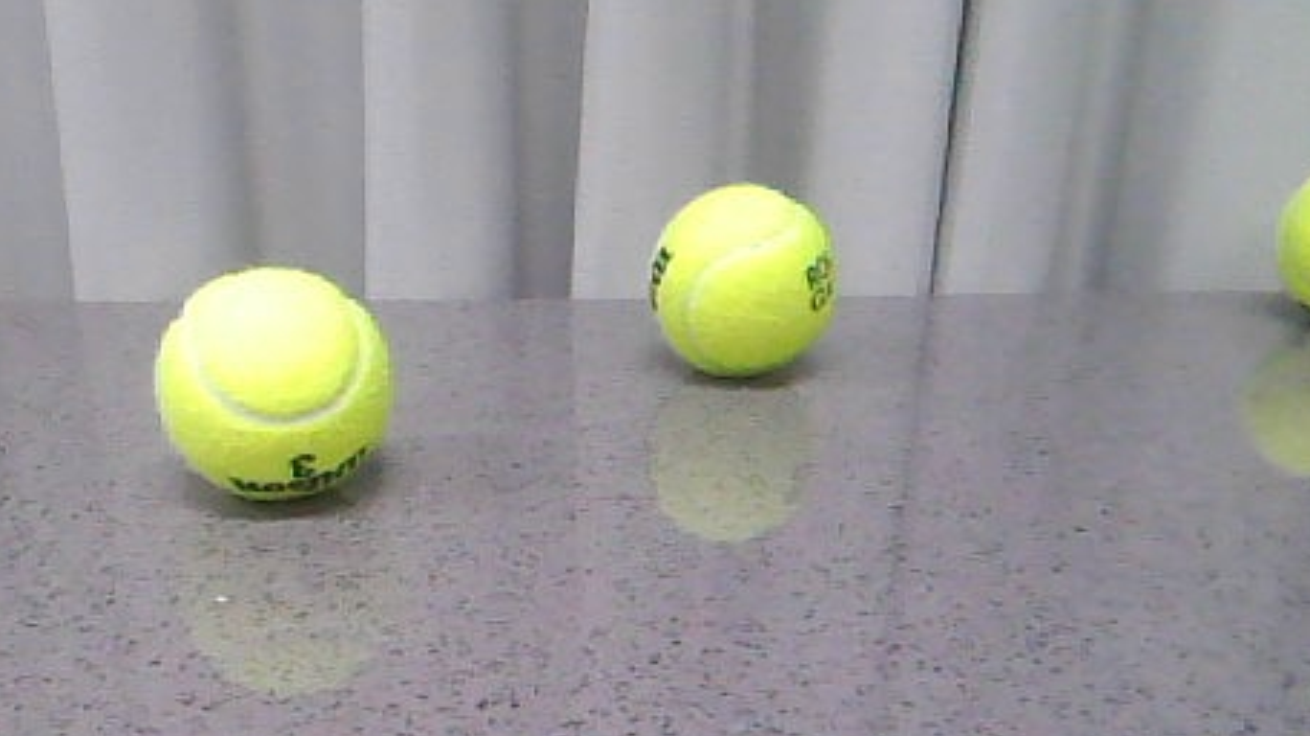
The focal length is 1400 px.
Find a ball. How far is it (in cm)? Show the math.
Pixel: (274, 366)
Endpoints: (156, 383), (392, 383)
Apparent span = 392 - 156 = 236 px
Actual span ≈ 6.6 cm
Distance from the camera = focal length × actual span / apparent span = 1400 × 6.6 / 236 = 39.2 cm
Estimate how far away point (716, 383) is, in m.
0.52
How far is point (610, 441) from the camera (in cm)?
46.2
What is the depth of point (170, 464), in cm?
44.9
